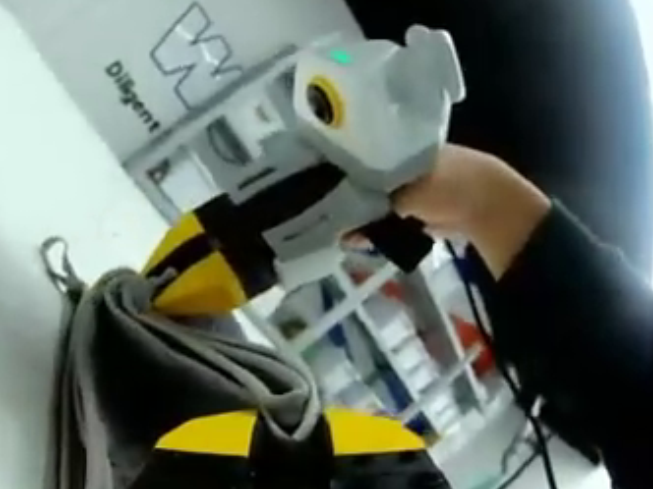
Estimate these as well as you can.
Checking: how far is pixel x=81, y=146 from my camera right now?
Around 59.3 centimetres
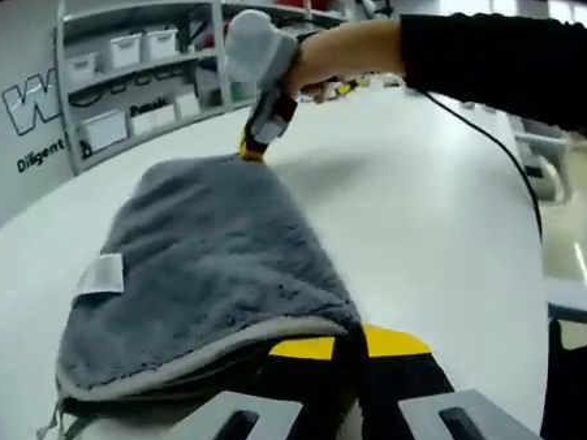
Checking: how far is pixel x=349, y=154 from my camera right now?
Around 37.9 centimetres
